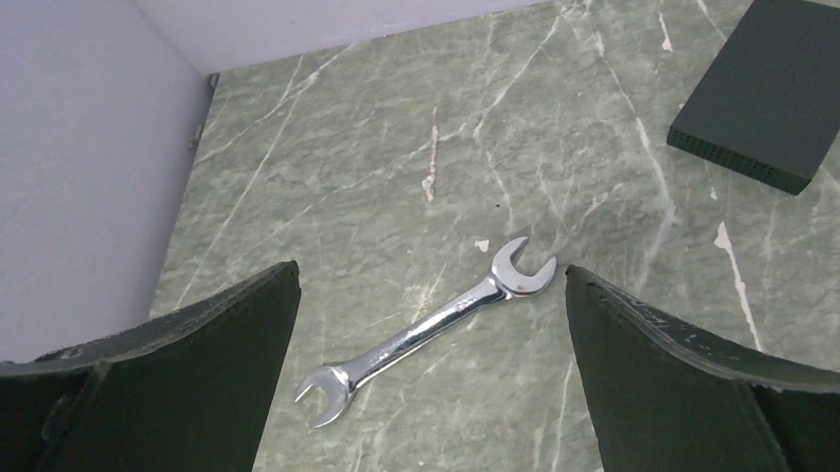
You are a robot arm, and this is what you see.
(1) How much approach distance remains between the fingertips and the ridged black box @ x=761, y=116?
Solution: 196 mm
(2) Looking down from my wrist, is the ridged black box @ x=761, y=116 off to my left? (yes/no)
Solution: No
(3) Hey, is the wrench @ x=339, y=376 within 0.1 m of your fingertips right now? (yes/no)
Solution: No
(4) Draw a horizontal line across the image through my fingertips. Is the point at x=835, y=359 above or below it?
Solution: Below
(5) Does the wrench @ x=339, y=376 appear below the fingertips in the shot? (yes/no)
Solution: Yes
